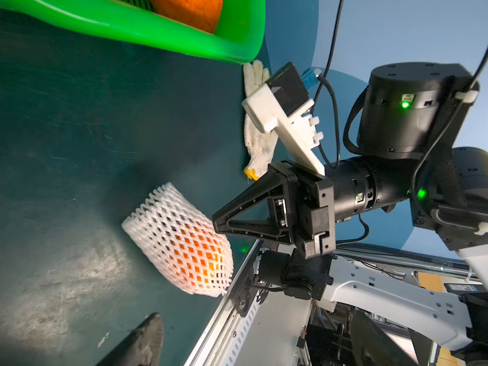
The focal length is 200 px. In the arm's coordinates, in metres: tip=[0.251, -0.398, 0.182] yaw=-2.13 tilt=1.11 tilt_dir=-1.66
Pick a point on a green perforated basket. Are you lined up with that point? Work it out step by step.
Green perforated basket: at (125, 20)
Where the gripper would land if lowered straight down: (87, 253)
Offset right in the image ≈ -0.017 m (as if seen from straight overhead; perspective puts the point's pixel right of the landing spot)
Offset up in the image ≈ 0.136 m
Image right, in the arm's axes = (cos(yaw), sin(yaw)) = (cos(-2.13), sin(-2.13)) = (-0.531, -0.848)
Image up, in the arm's axes = (-sin(yaw), cos(yaw)) = (0.848, -0.531)
Move = offset right × image right + offset up × image up = -0.017 × (-0.531, -0.848) + 0.136 × (0.848, -0.531) = (0.124, -0.058) m
New position = tip + move = (0.251, -0.398) + (0.124, -0.058) = (0.375, -0.456) m
Length of the move = √(0.124² + (-0.058)²) = 0.137 m
Lined up (within 0.02 m)? 0.137 ≥ 0.02, so no
